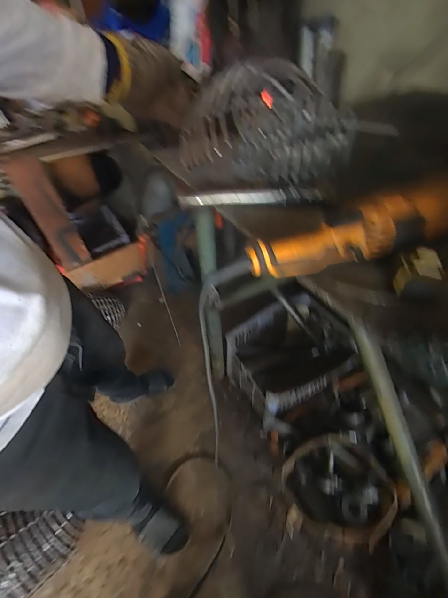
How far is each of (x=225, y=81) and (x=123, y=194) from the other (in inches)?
58.16

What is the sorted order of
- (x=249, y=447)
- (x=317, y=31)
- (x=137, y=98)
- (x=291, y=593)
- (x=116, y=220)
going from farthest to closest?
(x=116, y=220), (x=317, y=31), (x=249, y=447), (x=291, y=593), (x=137, y=98)

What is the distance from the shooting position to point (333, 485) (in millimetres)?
765

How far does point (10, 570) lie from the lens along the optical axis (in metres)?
0.732

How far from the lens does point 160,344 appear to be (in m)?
1.418

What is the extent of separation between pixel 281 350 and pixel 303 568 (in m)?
0.656

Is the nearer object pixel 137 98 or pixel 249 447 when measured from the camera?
pixel 137 98

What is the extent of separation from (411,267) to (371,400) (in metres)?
0.874

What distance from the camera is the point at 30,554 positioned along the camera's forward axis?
2.505 feet

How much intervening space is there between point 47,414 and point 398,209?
20.59 inches

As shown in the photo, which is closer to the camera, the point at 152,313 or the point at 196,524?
the point at 196,524

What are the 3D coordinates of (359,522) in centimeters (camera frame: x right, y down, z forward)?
(34.0, 55.8, 70.3)

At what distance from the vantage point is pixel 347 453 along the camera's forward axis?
829mm

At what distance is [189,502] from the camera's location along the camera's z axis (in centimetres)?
88.3

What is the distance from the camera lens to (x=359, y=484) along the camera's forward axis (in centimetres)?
75.2

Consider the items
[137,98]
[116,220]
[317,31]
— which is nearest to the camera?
[137,98]

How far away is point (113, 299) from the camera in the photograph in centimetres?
142.5

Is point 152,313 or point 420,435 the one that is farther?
point 152,313

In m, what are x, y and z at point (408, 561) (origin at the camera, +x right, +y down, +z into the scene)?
(0.474, 0.673, 0.722)

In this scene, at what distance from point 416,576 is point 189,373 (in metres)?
0.939

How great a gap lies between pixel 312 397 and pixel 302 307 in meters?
0.344

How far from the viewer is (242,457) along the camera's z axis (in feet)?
3.303

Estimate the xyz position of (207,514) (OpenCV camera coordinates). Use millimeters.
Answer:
(-51, 654, 854)
